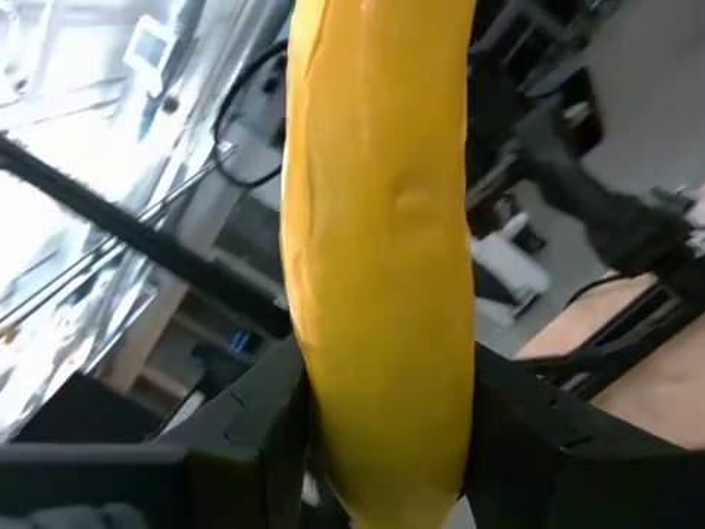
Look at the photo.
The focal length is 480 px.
Work out how far pixel (325, 90) is from the camera's viewpoint. (in feet)
0.2 ft
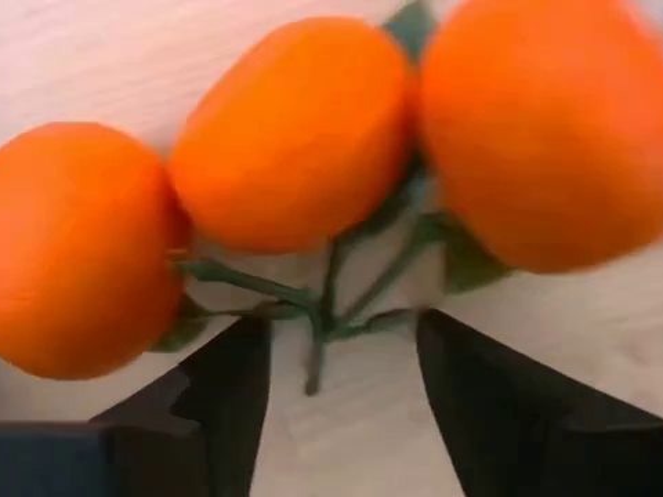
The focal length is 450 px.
Work out how far pixel (421, 401) is from the camera's viewpoint. (in feet)
0.4 ft
